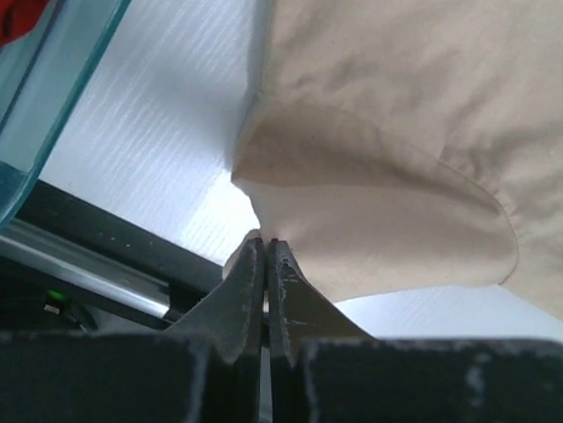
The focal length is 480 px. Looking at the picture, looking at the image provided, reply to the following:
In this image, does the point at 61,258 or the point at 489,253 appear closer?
the point at 61,258

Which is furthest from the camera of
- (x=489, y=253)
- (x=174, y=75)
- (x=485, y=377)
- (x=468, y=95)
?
(x=489, y=253)

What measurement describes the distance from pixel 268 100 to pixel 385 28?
0.064 m

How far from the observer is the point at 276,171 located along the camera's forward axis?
0.809ft

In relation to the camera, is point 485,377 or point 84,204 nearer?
point 485,377

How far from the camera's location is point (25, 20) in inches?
5.65

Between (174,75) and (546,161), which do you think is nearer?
(174,75)

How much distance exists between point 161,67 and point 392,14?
108 mm

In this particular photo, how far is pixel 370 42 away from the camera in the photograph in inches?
8.75

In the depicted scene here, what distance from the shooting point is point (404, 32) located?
222 millimetres

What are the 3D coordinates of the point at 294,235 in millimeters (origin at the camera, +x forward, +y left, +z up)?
(250, -7, -12)

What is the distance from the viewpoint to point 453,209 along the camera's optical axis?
0.924 feet

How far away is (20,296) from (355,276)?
173 millimetres

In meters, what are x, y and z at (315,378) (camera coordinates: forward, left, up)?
(0.033, -0.002, -0.011)

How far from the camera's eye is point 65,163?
221 millimetres

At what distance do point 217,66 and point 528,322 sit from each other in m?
0.292

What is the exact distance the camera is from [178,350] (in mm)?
35

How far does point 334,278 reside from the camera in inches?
10.38

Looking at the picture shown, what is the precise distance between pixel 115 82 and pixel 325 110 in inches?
3.96

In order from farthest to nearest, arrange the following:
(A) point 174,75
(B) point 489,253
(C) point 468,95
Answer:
1. (B) point 489,253
2. (C) point 468,95
3. (A) point 174,75

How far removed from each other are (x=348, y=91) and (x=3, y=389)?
0.221 meters

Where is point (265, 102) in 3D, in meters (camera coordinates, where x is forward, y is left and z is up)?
(0.227, 0.008, 0.053)

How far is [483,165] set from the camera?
27.4cm
